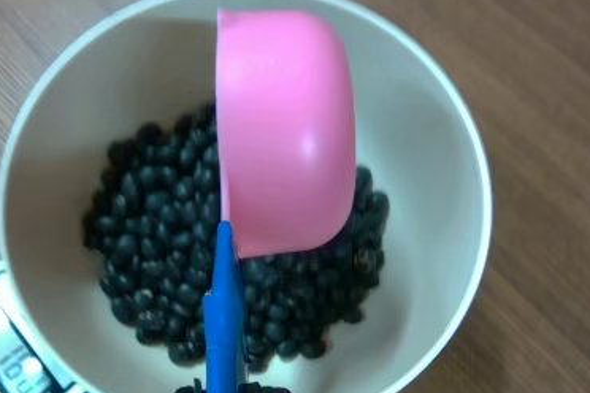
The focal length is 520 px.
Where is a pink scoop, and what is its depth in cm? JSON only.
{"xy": [283, 78], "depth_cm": 12.7}
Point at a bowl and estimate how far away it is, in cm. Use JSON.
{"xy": [132, 76], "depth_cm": 21.8}
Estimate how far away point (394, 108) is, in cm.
20.6
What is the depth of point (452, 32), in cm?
31.4
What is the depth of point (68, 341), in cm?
17.2
